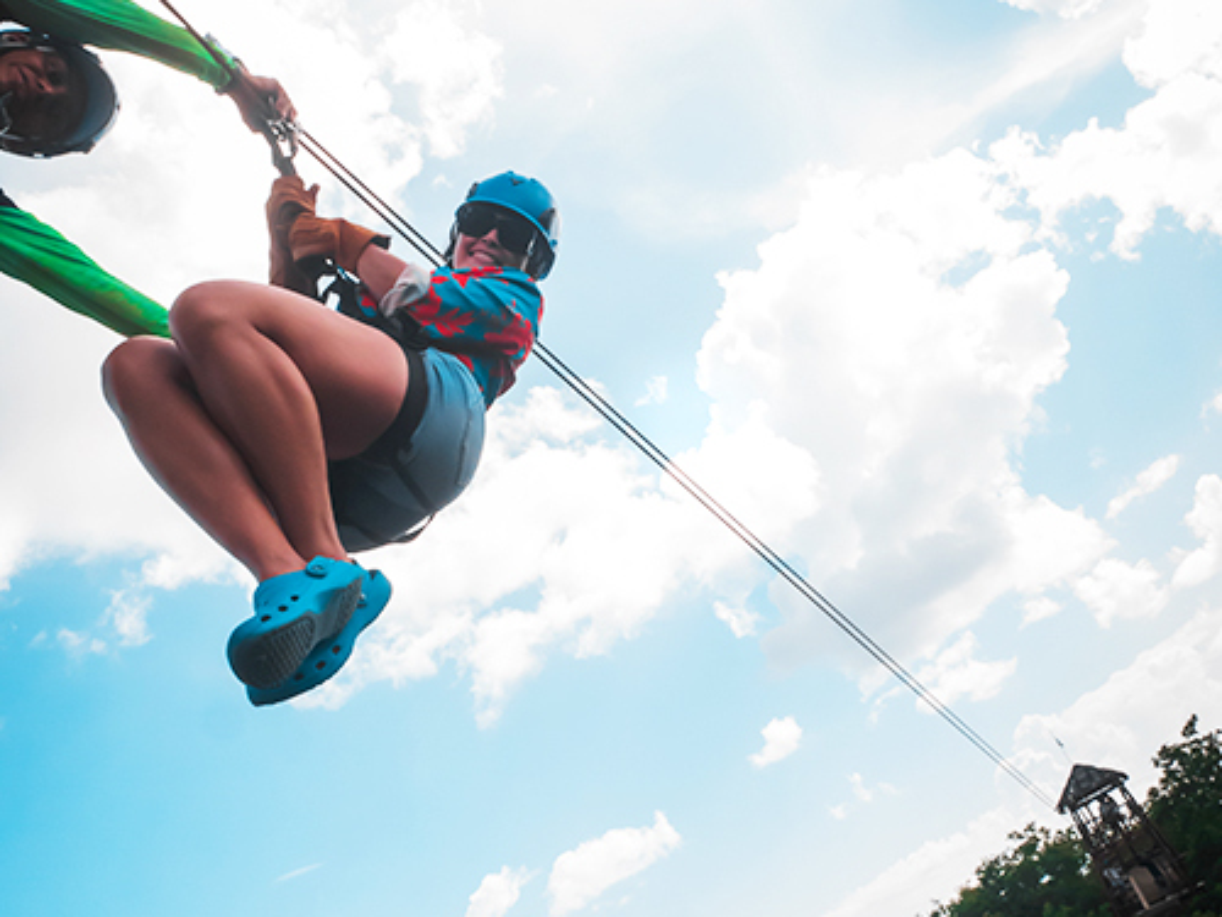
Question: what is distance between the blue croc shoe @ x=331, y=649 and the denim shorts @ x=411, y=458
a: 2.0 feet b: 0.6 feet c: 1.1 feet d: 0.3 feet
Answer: c

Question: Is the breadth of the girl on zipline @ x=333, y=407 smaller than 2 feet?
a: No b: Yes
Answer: b

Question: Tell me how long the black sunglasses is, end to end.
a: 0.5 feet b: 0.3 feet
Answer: a

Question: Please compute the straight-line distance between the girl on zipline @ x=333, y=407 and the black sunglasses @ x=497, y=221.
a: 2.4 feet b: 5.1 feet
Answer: a

